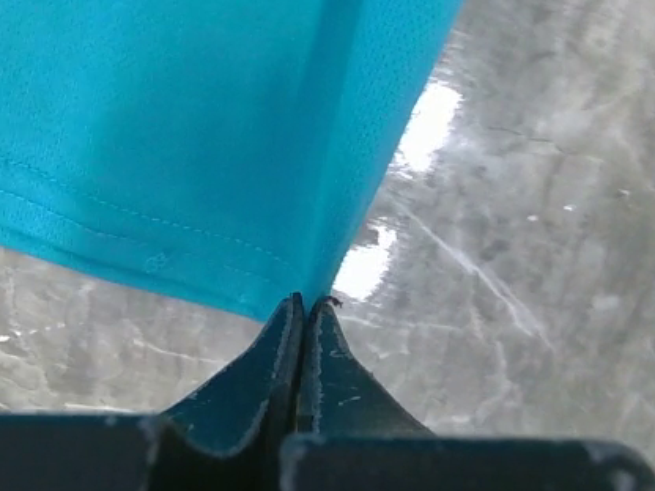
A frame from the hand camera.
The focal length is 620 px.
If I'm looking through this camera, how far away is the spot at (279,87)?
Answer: 15.4 cm.
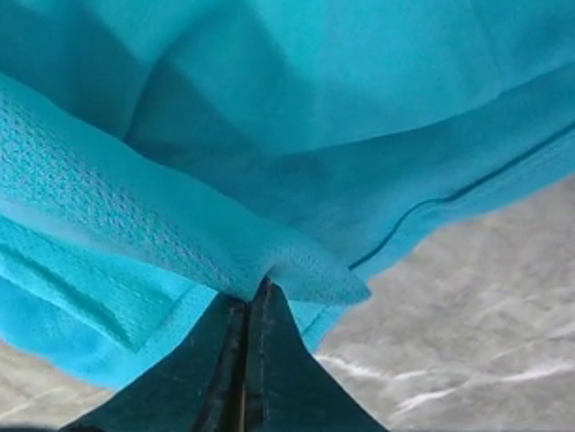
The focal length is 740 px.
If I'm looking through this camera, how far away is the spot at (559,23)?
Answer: 17.4 cm.
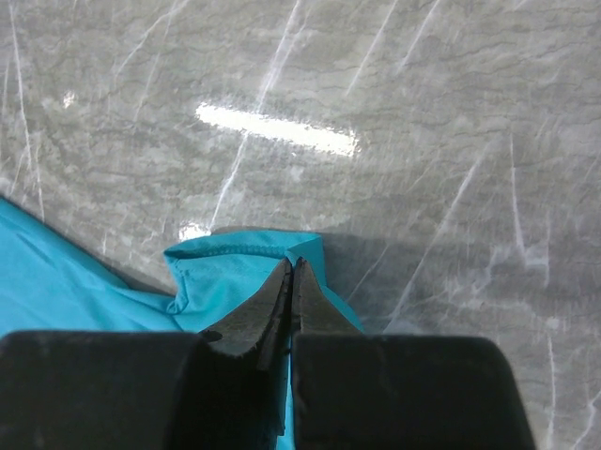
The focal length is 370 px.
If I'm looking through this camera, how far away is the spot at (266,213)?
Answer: 20.9 cm.
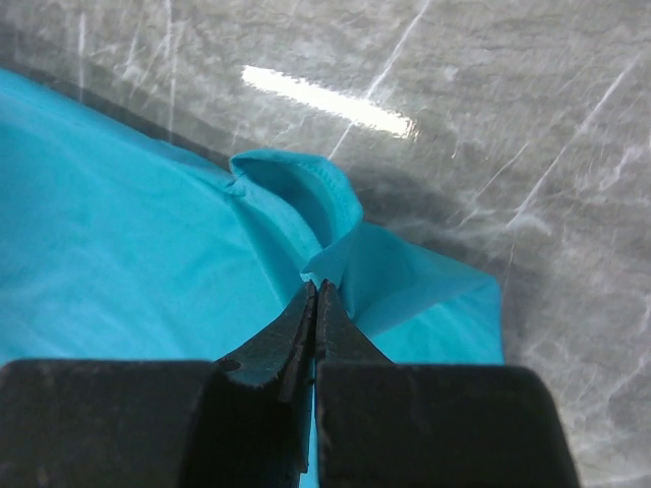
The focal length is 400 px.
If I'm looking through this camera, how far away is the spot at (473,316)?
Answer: 24.9 cm.
